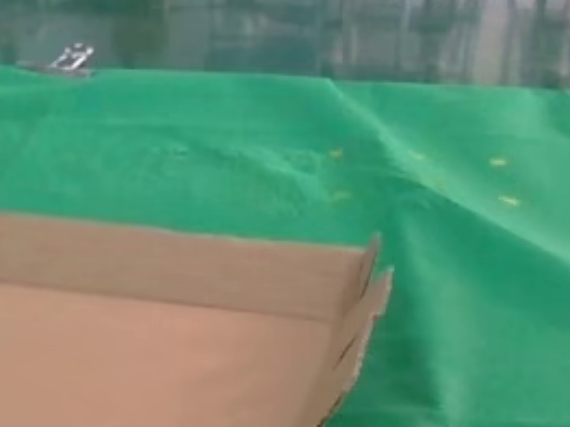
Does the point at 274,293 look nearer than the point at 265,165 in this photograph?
Yes

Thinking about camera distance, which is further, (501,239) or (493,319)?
(501,239)

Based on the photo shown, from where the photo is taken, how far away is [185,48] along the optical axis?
3220 mm

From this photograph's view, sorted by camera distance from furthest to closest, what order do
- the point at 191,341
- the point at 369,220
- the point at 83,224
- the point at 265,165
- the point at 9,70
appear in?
the point at 9,70
the point at 265,165
the point at 369,220
the point at 83,224
the point at 191,341

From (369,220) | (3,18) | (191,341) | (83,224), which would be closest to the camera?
(191,341)

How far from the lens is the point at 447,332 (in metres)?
0.408

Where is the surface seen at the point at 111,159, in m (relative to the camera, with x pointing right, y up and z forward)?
(-0.119, 0.036, 0.587)

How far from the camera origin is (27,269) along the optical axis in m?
0.454

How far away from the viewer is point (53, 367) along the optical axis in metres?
0.353

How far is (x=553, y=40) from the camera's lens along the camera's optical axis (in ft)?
10.715

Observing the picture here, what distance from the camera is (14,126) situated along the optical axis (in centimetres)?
63.8

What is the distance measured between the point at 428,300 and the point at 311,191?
136mm

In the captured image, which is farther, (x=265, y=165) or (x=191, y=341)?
(x=265, y=165)

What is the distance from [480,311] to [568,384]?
6.4 cm

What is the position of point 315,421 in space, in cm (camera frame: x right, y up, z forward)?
(1.0, -6.7, 26.9)

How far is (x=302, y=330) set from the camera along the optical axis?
0.398 metres

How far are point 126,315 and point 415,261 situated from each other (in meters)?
0.161

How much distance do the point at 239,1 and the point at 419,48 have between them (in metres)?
0.901

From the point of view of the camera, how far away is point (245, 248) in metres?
0.447

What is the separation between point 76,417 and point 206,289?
132 mm

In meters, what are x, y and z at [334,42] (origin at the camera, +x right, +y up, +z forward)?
(0.186, 0.638, 3.269)

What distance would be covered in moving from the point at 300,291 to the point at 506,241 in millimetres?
136

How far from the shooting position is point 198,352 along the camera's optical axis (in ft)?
1.225
